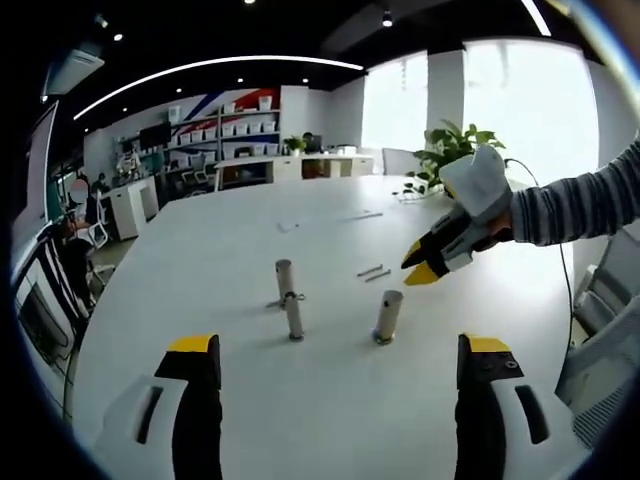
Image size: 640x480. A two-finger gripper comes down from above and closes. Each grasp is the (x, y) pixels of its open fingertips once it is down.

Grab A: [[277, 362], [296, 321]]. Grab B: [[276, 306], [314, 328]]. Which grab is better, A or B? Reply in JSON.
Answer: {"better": "B", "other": "finger_hits_object"}

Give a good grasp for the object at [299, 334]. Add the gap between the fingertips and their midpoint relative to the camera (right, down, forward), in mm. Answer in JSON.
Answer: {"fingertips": [[276, 319], [310, 315]], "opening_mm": 35, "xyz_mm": [-41, 76, 208]}

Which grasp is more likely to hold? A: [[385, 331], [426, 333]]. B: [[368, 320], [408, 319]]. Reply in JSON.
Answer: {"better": "B", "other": "slips"}

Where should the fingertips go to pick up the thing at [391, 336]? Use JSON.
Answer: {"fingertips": [[361, 305], [414, 331]]}

